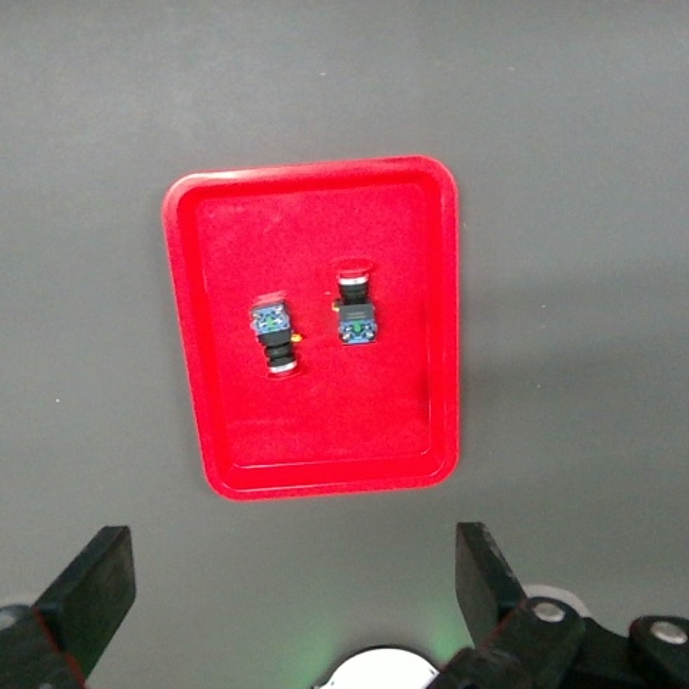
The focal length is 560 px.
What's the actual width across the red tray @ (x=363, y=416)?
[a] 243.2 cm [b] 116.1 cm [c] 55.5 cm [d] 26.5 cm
d
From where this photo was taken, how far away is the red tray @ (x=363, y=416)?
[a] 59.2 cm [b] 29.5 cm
a
